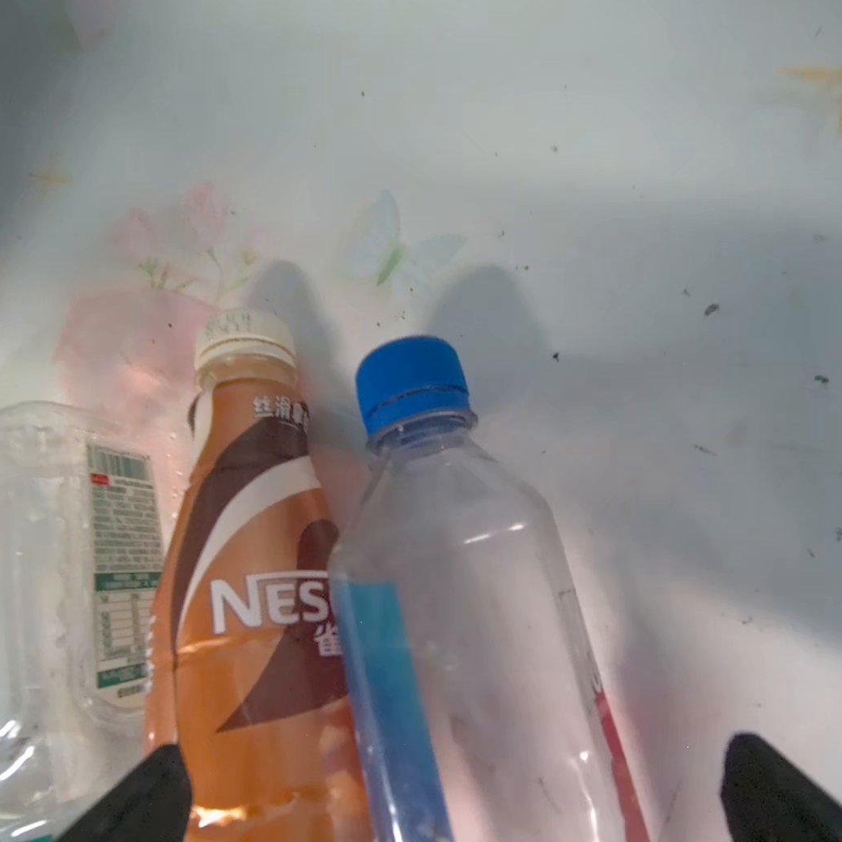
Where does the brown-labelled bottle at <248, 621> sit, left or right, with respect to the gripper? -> Easy: left.
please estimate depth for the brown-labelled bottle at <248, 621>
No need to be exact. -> Close to 5 inches.
